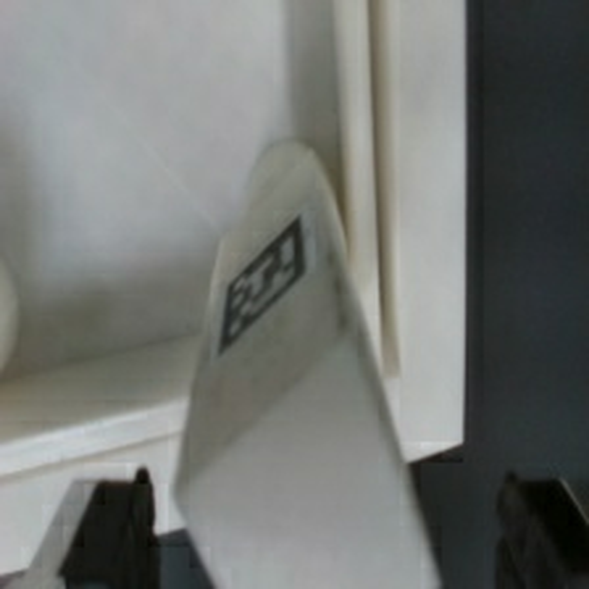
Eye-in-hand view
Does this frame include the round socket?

No.

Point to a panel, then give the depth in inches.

[106, 211], 5.5 inches

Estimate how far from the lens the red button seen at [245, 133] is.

The camera can't see the red button from here.

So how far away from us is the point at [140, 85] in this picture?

The point at [140, 85] lies at roughly 5.2 inches from the camera.

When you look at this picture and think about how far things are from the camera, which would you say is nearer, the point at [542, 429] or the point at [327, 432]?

The nearer to the camera, of the point at [542, 429] and the point at [327, 432], is the point at [327, 432].

